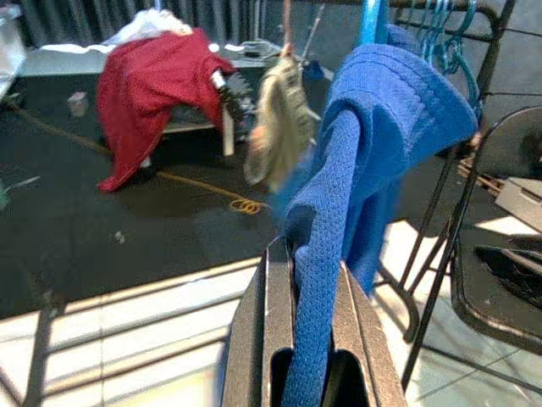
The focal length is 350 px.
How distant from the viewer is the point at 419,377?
0.903 metres

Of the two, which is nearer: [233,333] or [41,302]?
[233,333]

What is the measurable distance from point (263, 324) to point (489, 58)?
0.826 m

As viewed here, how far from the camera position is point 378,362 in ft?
0.216

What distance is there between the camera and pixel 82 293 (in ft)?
3.294

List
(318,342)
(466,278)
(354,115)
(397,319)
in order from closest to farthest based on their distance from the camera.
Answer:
(318,342)
(354,115)
(466,278)
(397,319)

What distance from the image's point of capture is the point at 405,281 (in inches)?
43.18

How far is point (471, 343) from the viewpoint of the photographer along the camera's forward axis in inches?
38.59

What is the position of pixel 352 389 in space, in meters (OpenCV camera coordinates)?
(0.015, 0.037, 0.066)

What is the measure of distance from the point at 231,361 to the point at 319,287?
2.3 centimetres

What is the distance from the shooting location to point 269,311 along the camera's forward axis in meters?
0.073

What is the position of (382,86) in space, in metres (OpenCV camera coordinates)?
(0.037, -0.039, 0.117)

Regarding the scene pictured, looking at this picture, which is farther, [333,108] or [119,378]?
[119,378]

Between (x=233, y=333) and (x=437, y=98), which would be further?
(x=437, y=98)

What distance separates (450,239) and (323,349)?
0.869 meters

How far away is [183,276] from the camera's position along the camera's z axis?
108.9 centimetres

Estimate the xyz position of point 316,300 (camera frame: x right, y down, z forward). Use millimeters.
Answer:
(9, 21, 72)

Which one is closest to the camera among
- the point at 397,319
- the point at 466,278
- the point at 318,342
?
the point at 318,342

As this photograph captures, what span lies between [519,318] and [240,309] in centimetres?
75.5

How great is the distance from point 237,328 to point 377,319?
0.030 metres

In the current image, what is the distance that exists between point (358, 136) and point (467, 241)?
840 millimetres

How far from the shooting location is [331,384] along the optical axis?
0.227ft

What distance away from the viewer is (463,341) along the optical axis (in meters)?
0.984
